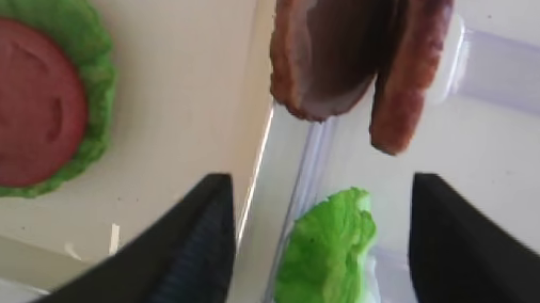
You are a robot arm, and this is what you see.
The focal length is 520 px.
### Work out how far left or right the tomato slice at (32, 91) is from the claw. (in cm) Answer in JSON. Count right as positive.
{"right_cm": -14}

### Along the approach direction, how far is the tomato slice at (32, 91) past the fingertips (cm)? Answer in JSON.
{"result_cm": 14}

